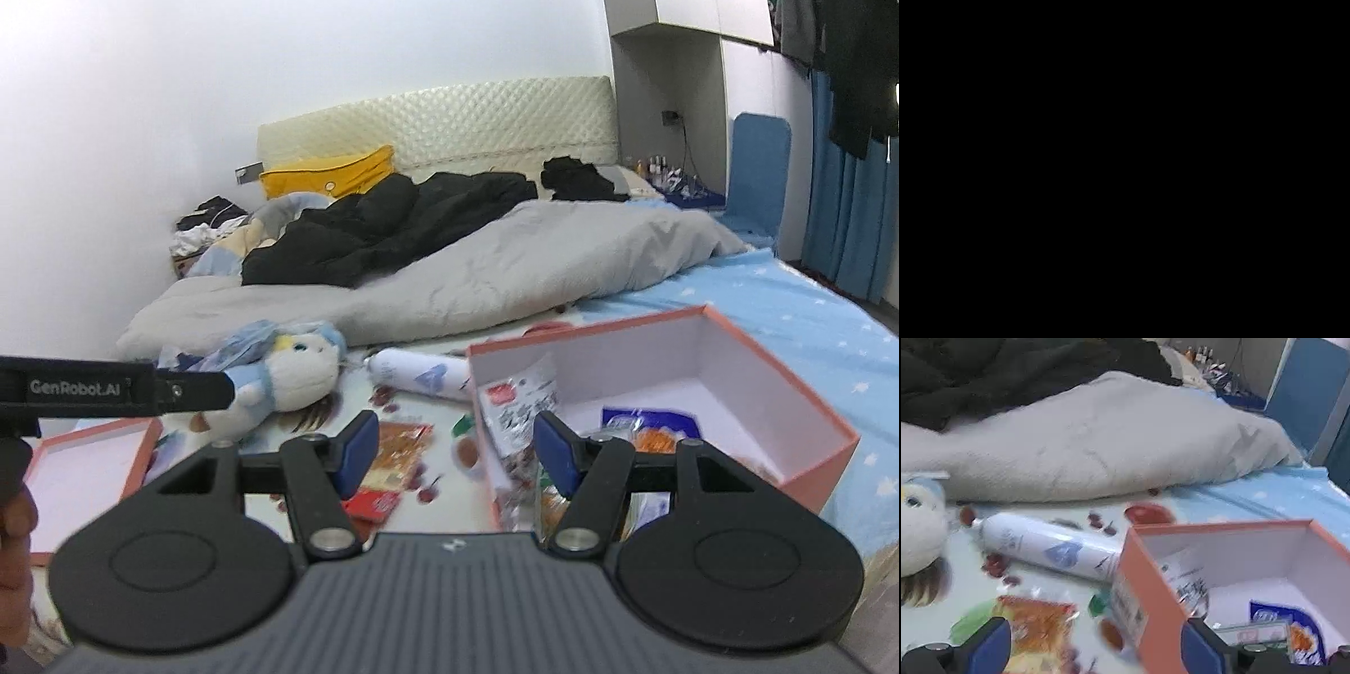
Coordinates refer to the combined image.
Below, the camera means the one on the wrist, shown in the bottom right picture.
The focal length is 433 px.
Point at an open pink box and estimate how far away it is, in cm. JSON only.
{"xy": [1155, 602], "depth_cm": 44.6}
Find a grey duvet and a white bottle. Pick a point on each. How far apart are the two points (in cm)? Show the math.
Grey duvet: at (1040, 448), depth ≈ 71.9 cm
White bottle: at (1052, 547), depth ≈ 55.9 cm
Gap in the image plane ≈ 16.4 cm
Depth gap = 71.9 − 55.9 = 16.0 cm
Distance = √(gap in the image plane² + depth gap²) = √(16.4² + 16.0²) = 22.9 cm
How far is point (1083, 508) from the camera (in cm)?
72.8
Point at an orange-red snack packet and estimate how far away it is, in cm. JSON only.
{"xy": [1035, 631], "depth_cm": 47.9}
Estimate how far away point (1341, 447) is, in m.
2.391
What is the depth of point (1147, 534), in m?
0.516
